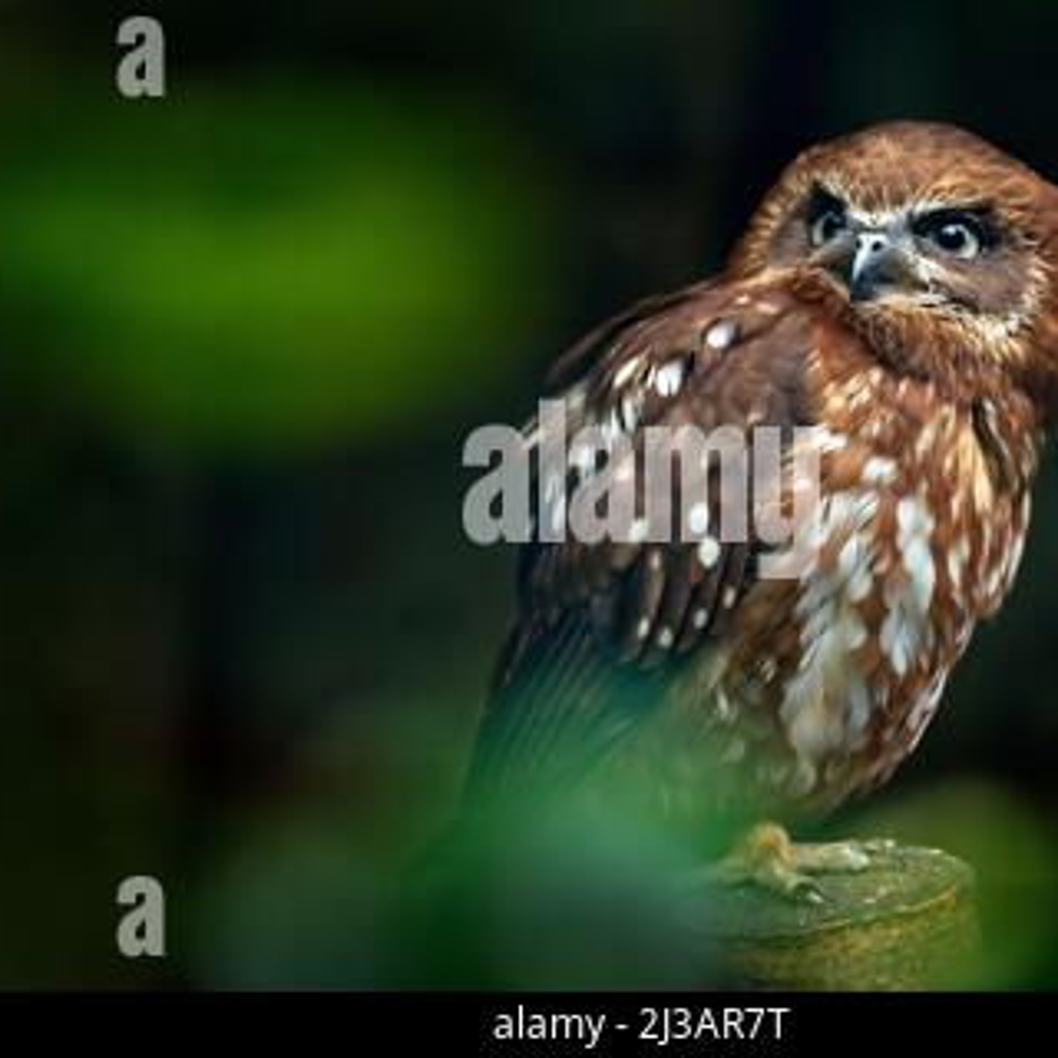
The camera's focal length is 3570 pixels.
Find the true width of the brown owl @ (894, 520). I'd put it at 13.5 centimeters.
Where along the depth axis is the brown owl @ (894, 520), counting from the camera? 97.2 centimeters.
